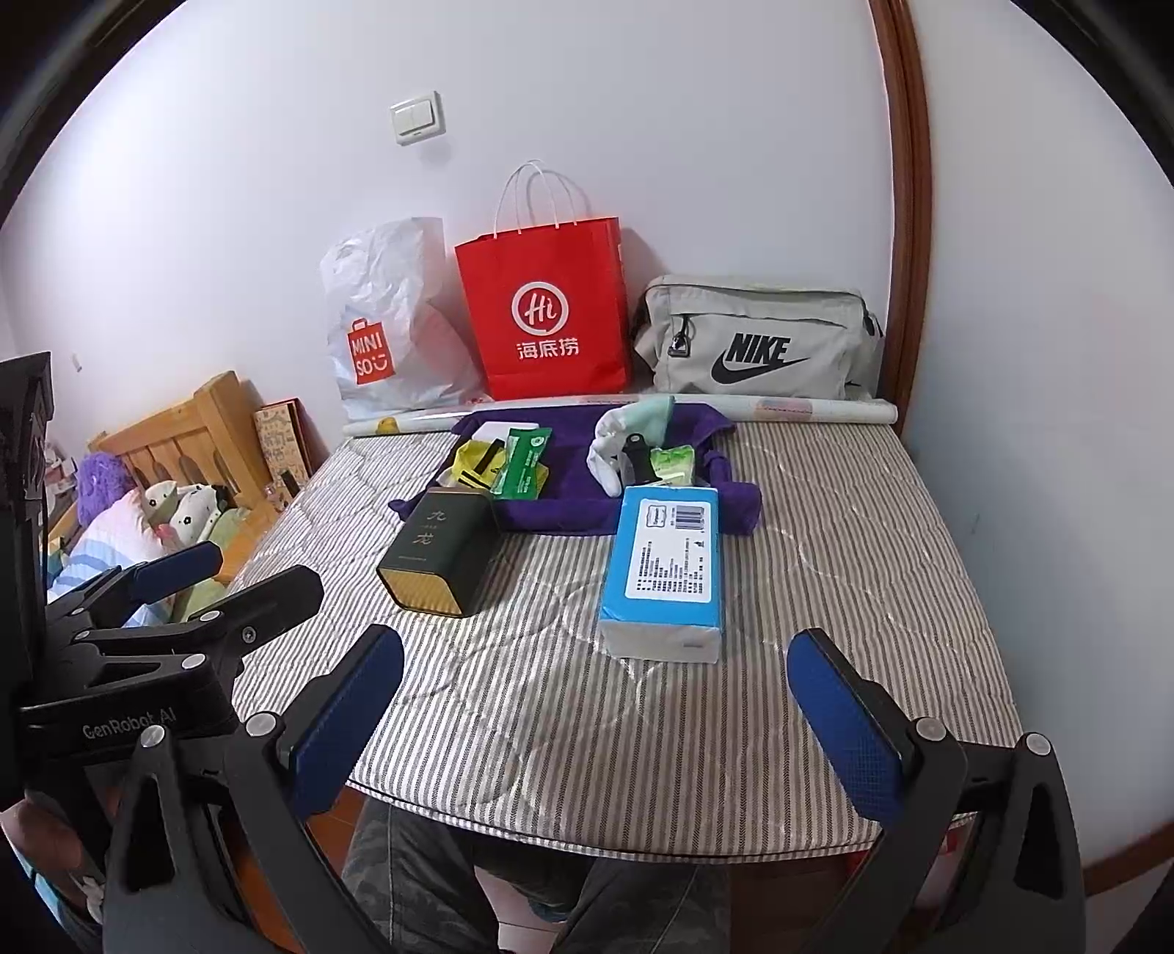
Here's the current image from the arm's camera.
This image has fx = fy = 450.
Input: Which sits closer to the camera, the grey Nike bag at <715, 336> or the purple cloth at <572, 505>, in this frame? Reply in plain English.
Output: The purple cloth is nearer.
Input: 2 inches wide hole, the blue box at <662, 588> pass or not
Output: no
